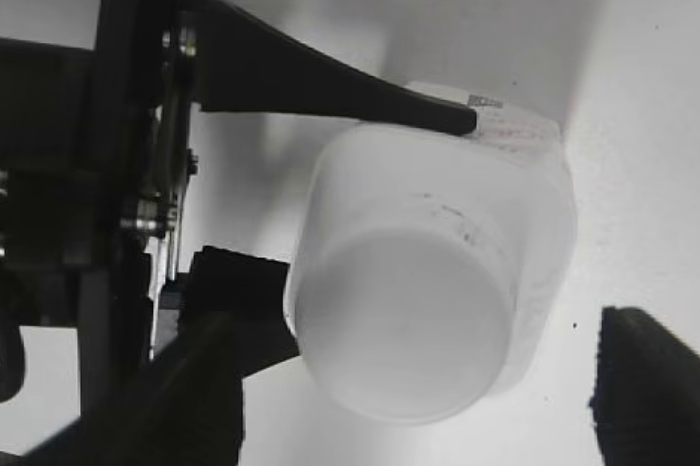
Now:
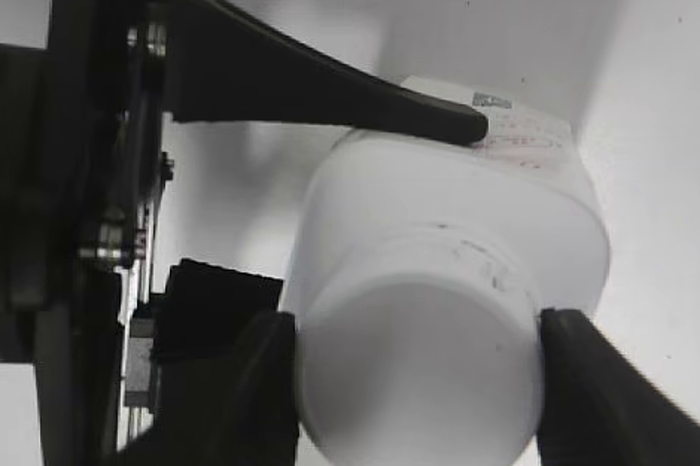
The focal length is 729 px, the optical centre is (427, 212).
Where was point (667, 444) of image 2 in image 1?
on the gripper
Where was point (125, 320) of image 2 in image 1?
[155, 295]
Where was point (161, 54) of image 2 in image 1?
[191, 54]
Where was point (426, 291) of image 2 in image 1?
[409, 242]
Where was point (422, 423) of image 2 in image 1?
[408, 357]
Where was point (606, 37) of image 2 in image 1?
[587, 44]
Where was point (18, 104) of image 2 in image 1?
[70, 98]
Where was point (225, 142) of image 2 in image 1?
[243, 143]
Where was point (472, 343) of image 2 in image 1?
[449, 286]
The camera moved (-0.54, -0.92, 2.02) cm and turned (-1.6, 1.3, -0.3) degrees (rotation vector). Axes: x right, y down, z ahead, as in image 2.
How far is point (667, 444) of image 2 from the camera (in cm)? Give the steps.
Match in image 1: it moves with the camera, so can't triangulate
Depth ≈ 7.9 cm
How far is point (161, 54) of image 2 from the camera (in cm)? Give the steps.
Match in image 1: (191, 54)
Lens distortion: small
With the camera's turn undone = (191, 54) rotated by (1.6, -1.3, 0.3) degrees = (172, 30)
Parallax in y = 30 - 54 = -24 px
Pixels from centre = 30 - 212 = -182 px
Depth = (focal length * move down - pixels from centre * move ahead) / parallax = (729 * (-0.92) - (-182) * 2.02) / (-24) = (-670.68 - (-367.64)) / (-24) = -303.04 / (-24) = 12.6 cm
